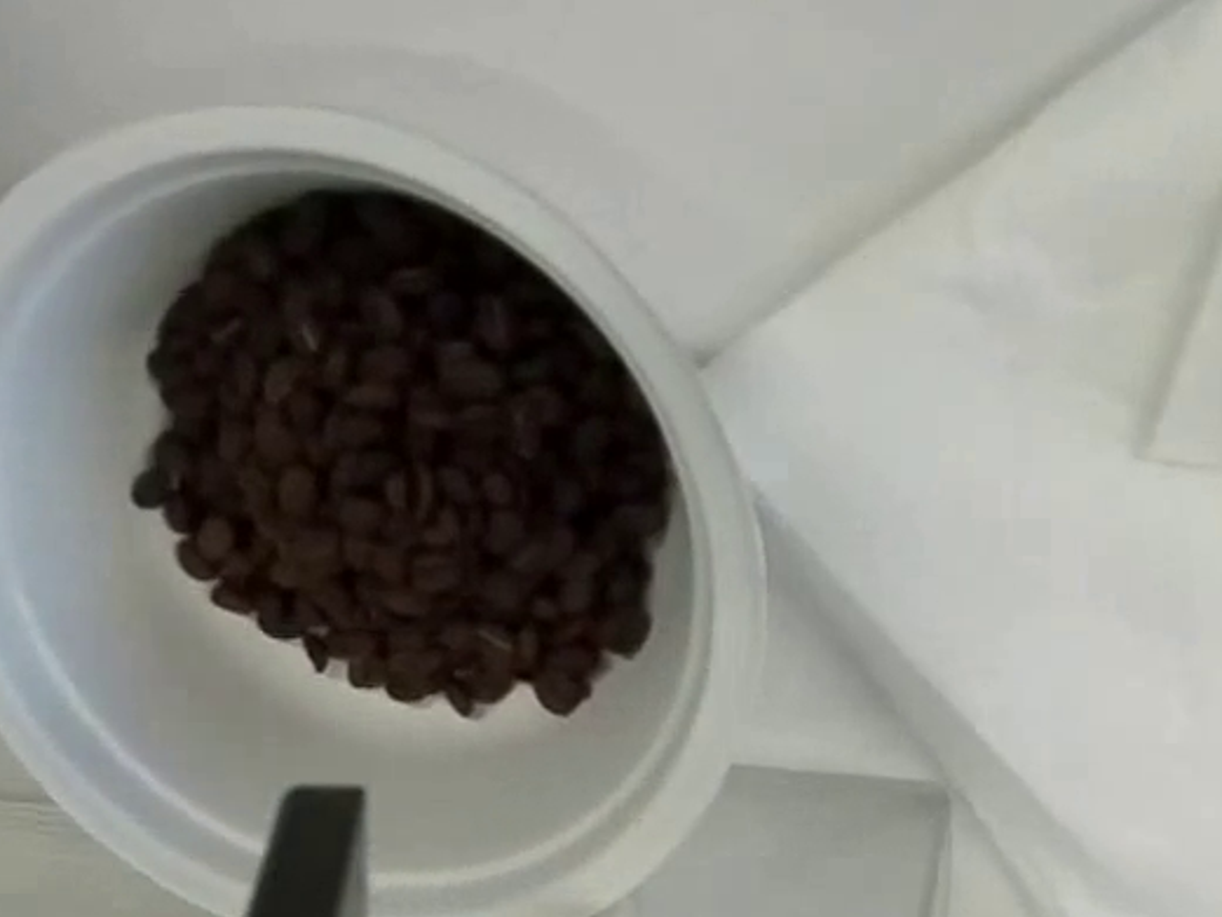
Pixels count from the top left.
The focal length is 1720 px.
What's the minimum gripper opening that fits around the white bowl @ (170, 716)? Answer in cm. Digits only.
15.4
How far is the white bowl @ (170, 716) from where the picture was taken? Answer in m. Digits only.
0.342
